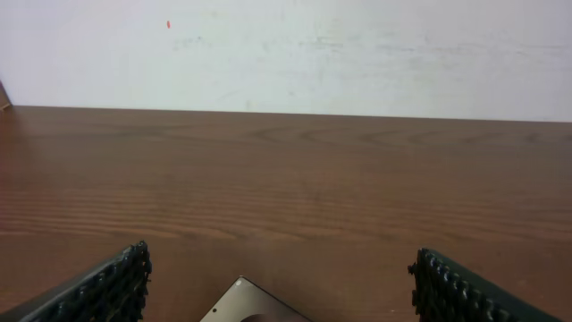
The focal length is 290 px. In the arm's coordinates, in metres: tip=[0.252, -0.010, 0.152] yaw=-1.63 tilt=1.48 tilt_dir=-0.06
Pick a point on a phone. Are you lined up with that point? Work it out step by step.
Phone: at (247, 304)
Spot straight below the gripper: below the image
Offset right in the image ~ -0.028 m
Offset up in the image ~ 0.082 m
Image right, in the arm's axes = (cos(yaw), sin(yaw)) = (cos(-1.63), sin(-1.63)) = (-0.059, -0.998)
Image up, in the arm's axes = (-sin(yaw), cos(yaw)) = (0.998, -0.059)
Move = offset right * image right + offset up * image up = -0.028 * (-0.059, -0.998) + 0.082 * (0.998, -0.059) = (0.083, 0.023) m
Goal = tip + move = (0.252, -0.010) + (0.083, 0.023) = (0.335, 0.013) m
Length of the move = sqrt(0.083**2 + 0.023**2) = 0.086 m
Lined up (within 0.02 m)? 0.086 >= 0.02, so no
